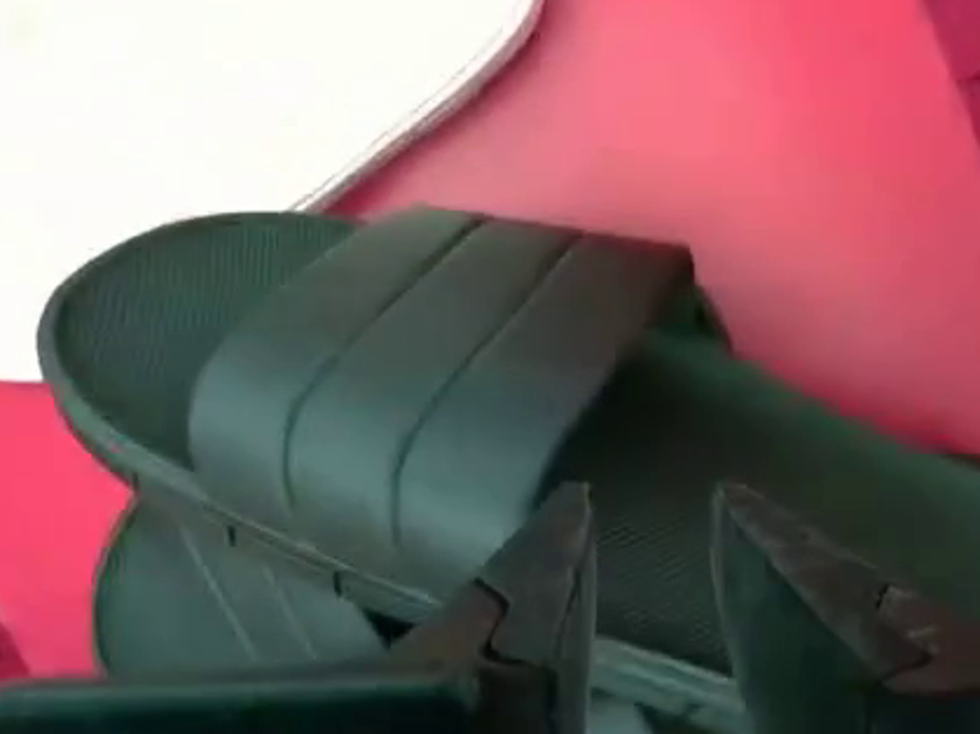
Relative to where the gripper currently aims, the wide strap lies 4.5 cm left and 0.5 cm up.
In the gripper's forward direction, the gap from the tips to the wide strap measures 3.5 cm.
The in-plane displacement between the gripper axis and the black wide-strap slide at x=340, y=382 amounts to 5.6 cm left and 0.6 cm up.
